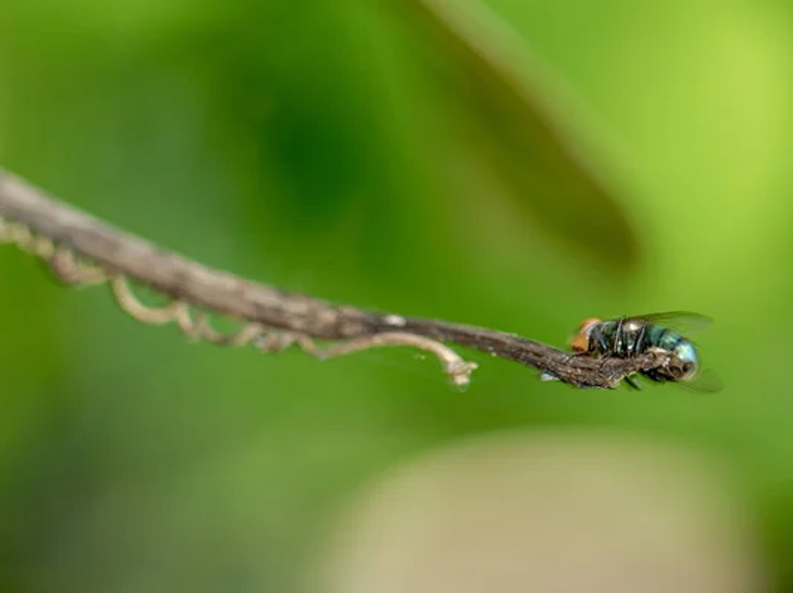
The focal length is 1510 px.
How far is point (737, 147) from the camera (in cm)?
15.3
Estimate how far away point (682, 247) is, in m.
0.153
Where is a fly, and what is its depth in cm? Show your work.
Pixel: (649, 342)
Opposite edges: (578, 330), (717, 382)
Size in the image = √((717 - 578)² + (382 - 330)²) = 148 px
True size ≈ 1.1 cm
Distance from the camera = focal length × true size / size in the image = 1510 × 1.1 / 148 = 11.2 cm
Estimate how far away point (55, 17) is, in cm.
13.3
